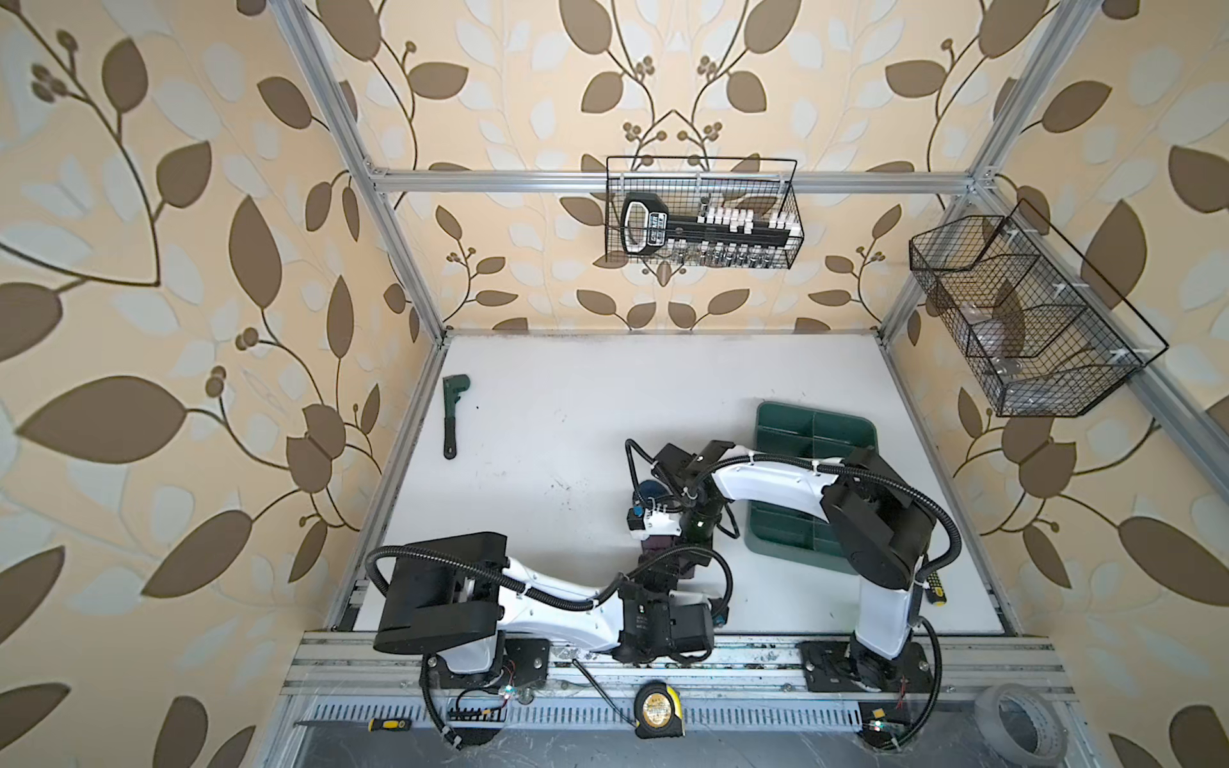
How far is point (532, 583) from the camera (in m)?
0.478
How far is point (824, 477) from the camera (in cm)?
53.5
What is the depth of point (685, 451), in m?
0.763
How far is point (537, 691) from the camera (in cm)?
73.1
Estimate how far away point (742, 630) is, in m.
0.793
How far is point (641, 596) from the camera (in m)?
0.595
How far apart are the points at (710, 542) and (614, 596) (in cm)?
27.5
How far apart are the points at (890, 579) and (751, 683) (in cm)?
38.1
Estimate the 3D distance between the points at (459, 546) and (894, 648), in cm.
56.4
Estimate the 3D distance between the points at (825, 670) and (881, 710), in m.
0.098
